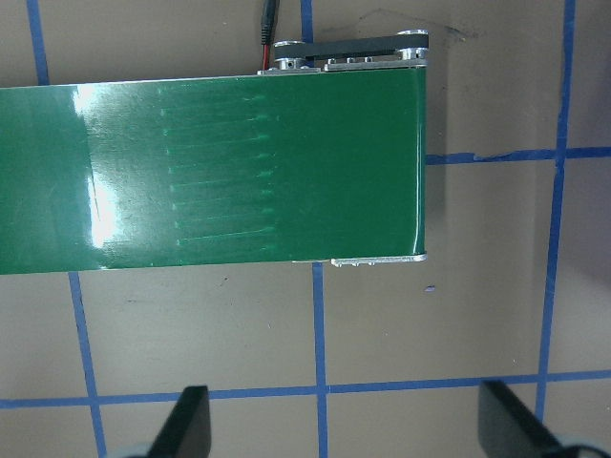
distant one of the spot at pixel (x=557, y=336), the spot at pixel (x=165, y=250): the spot at pixel (x=557, y=336)
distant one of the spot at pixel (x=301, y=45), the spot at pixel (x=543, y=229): the spot at pixel (x=543, y=229)
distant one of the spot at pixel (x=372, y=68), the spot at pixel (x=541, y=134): the spot at pixel (x=541, y=134)
